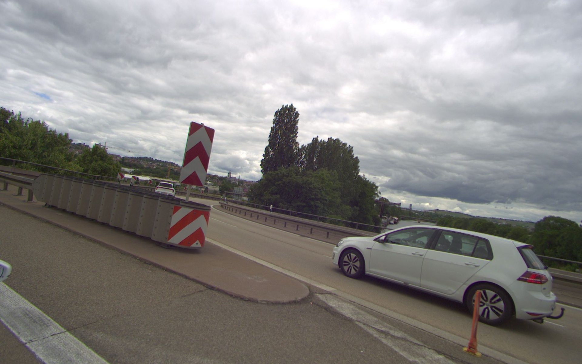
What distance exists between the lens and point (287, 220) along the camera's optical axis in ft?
62.0

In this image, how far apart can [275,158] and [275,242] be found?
36029mm

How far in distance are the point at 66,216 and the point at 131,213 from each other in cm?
276

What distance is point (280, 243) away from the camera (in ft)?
36.7

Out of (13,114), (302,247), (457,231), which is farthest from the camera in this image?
(13,114)

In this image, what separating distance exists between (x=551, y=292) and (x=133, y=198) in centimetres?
755

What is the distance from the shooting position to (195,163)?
6020mm

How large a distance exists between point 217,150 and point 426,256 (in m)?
4.61

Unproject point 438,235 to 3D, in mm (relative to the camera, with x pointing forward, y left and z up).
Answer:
(5805, -2841, -841)

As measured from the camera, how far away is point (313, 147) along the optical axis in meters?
64.1

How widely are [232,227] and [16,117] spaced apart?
75.1ft

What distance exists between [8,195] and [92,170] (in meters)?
29.4

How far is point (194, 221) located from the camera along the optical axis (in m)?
5.59

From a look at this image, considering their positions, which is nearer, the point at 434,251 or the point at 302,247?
the point at 434,251

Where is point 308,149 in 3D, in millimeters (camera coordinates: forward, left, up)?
(71237, -3735, 9318)

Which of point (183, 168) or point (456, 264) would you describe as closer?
point (456, 264)

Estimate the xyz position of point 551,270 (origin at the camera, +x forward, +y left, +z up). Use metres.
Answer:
(4.54, -3.93, -1.17)

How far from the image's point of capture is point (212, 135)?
247 inches

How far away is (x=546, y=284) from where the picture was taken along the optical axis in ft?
14.7

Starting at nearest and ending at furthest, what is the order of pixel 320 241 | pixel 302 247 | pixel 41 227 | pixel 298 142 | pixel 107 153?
pixel 41 227, pixel 302 247, pixel 320 241, pixel 107 153, pixel 298 142

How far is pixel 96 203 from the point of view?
7035mm

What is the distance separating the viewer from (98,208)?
7033mm

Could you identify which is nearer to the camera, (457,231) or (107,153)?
(457,231)
